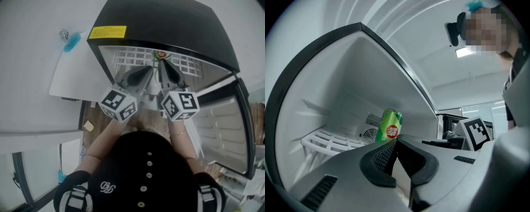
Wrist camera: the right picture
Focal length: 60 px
[INFO] the can at [389, 125] camera depth (inches): 6.3
[INFO] the spot at [393, 86] camera depth (inches): 5.8
[INFO] the spot at [345, 129] camera depth (inches): 7.1
[INFO] the spot at [428, 61] camera depth (inches): 68.9
[INFO] the spot at [415, 65] camera depth (inches): 71.7
